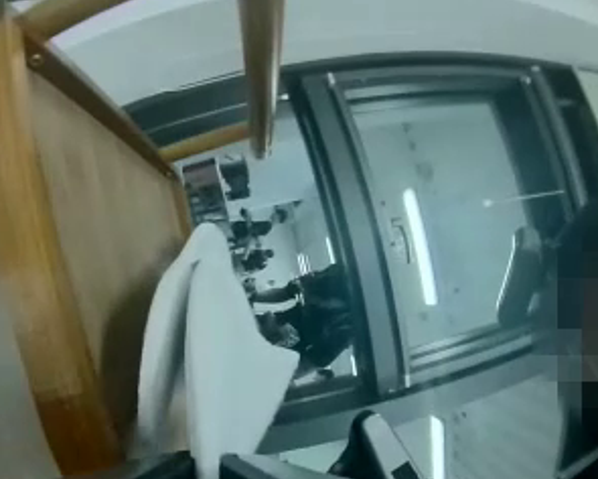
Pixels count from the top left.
distant one of the point at x=175, y=25, the point at x=475, y=208 = point at x=475, y=208
the point at x=45, y=100 distance to camera (inches) = 4.6
the point at x=51, y=299 to the point at x=146, y=53 straight line (inches) = 27.1
depth order the point at x=406, y=120 vs the point at x=146, y=53 - farther = point at x=406, y=120
sensor-to-point at x=398, y=102 distance (inches) = 40.6
the point at x=51, y=299 camera depth (inches) = 3.1
spatial distance the point at x=175, y=25 to the point at x=406, y=120 (inches) = 32.0
